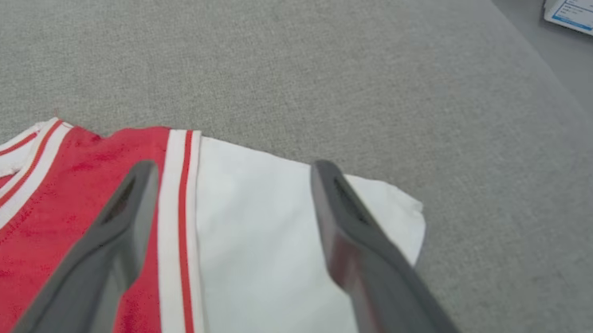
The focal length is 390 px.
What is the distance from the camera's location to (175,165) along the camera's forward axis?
0.205 metres

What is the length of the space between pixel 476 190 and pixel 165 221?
166mm

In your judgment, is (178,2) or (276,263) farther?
(178,2)

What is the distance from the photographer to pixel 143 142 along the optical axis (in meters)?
0.209

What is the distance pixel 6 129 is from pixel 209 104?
125mm

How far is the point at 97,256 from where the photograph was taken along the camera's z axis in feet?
0.240

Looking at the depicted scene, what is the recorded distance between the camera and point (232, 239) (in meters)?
0.195

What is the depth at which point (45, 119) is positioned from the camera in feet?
0.709

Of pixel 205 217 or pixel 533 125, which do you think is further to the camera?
pixel 533 125

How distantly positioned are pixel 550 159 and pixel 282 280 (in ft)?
0.561

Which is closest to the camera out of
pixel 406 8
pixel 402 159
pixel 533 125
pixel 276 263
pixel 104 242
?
pixel 104 242

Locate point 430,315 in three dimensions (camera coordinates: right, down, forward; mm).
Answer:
(23, 26, 73)

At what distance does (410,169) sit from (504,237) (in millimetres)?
56

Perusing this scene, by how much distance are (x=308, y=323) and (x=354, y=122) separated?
0.116 metres

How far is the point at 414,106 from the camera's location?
250 mm

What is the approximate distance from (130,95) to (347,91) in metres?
0.136

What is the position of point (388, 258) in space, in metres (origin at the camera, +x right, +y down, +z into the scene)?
(0.018, 0.018, 0.083)

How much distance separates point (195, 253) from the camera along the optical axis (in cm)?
18.7

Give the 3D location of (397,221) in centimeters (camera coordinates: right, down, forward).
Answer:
(5.0, 2.8, 21.1)

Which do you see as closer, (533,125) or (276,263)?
(276,263)

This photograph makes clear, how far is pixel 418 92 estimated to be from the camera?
256 millimetres

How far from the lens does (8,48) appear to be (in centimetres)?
24.3

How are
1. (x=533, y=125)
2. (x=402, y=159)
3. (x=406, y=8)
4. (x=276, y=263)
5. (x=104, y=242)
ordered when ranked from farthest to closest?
(x=406, y=8) > (x=533, y=125) > (x=402, y=159) > (x=276, y=263) > (x=104, y=242)
